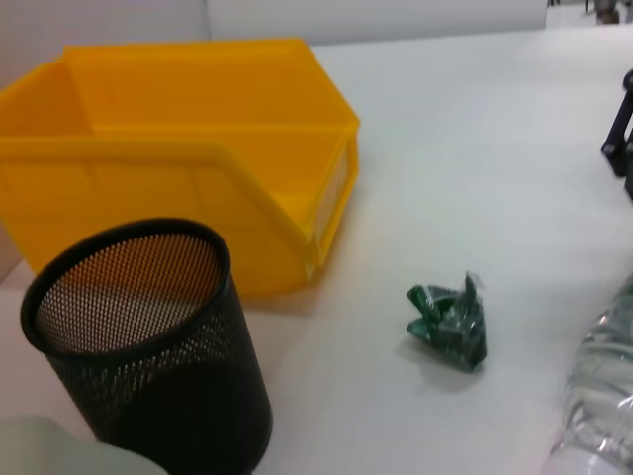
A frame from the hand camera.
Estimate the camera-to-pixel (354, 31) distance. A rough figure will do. 725 millimeters.
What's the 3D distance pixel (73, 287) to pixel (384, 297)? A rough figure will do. 179 millimeters.
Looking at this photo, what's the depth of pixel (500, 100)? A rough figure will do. 549 millimeters.
